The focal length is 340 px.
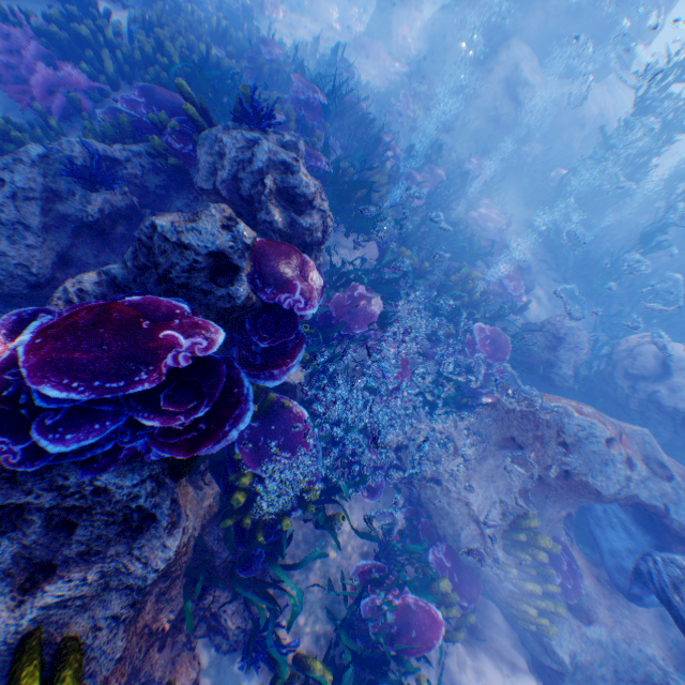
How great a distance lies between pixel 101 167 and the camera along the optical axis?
4211 millimetres

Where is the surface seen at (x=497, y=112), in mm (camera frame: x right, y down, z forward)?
(6364, -9447, 14094)

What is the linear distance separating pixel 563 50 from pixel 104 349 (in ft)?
67.9

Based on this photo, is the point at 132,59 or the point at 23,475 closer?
the point at 23,475

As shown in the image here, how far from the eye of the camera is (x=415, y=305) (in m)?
8.44

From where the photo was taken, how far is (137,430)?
2.38 m

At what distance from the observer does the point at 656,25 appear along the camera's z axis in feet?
43.8

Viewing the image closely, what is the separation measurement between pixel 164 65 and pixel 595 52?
57.3 feet

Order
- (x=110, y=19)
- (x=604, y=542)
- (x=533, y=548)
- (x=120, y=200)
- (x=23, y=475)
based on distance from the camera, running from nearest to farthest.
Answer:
(x=23, y=475) < (x=120, y=200) < (x=533, y=548) < (x=604, y=542) < (x=110, y=19)

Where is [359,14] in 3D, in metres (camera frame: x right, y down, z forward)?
(1.07, -21.12, 22.05)

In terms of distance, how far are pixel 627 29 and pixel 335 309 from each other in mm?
17761

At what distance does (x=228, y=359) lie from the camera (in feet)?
9.25

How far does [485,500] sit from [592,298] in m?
9.57

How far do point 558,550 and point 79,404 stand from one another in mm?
6424

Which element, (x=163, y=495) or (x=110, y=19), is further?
(x=110, y=19)

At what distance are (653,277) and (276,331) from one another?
1567 centimetres

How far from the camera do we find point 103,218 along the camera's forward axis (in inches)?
168

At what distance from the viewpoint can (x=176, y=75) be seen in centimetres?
614

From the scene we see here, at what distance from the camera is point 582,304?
38.7ft

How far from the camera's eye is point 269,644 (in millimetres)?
3643

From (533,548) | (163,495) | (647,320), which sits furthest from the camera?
(647,320)

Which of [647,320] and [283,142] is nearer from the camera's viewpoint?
[283,142]

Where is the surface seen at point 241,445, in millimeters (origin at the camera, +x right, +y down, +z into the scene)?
(-1217, 1243, 4121)
